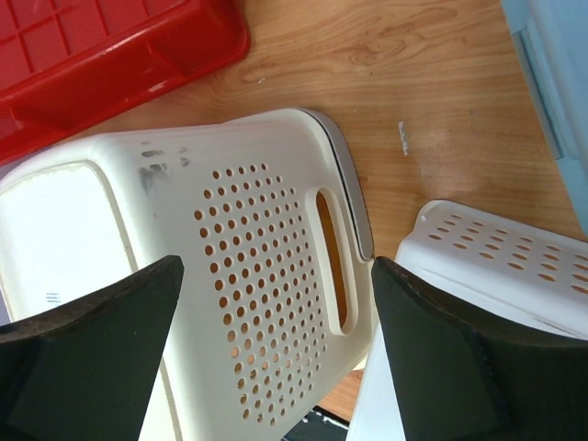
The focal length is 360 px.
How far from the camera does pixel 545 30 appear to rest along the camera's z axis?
0.148 meters

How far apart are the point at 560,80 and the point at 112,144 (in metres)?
0.213

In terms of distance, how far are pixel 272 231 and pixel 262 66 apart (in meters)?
0.189

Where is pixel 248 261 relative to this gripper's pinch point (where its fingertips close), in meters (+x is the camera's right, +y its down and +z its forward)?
(-0.020, 0.007, 0.075)

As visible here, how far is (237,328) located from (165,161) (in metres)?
0.105

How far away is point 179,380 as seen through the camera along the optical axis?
0.189 m

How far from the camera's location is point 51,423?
72 millimetres

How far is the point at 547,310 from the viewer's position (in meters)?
0.167

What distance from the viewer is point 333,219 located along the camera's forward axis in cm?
29.0

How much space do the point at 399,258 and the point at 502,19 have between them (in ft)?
0.541

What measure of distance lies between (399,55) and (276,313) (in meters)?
0.208

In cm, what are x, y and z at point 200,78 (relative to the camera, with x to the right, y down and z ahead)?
(-10.3, -15.9, 40.4)

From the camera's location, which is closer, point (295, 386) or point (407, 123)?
point (295, 386)

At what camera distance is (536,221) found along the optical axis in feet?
0.772

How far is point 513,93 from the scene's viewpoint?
0.228 m

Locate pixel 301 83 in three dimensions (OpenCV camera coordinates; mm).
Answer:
(10, -123, 324)

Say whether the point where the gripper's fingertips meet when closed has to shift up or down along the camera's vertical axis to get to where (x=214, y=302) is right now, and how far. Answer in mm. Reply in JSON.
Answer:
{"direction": "down", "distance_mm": 28}

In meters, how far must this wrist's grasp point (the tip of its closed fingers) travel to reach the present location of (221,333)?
0.080

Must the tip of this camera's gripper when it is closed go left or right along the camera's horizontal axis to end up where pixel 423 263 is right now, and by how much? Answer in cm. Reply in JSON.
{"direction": "right", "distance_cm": 8.0}

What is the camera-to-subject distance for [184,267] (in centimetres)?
17.4

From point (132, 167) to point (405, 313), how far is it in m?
0.150

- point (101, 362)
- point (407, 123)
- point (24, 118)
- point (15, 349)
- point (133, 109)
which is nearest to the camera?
point (15, 349)

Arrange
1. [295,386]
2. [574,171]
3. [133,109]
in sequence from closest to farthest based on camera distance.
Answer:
1. [574,171]
2. [295,386]
3. [133,109]

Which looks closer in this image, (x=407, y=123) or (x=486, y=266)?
(x=486, y=266)

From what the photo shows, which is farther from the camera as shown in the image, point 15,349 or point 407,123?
point 407,123

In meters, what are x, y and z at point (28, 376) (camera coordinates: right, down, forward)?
(-0.047, 0.029, 0.064)

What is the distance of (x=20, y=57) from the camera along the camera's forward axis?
1.031 feet
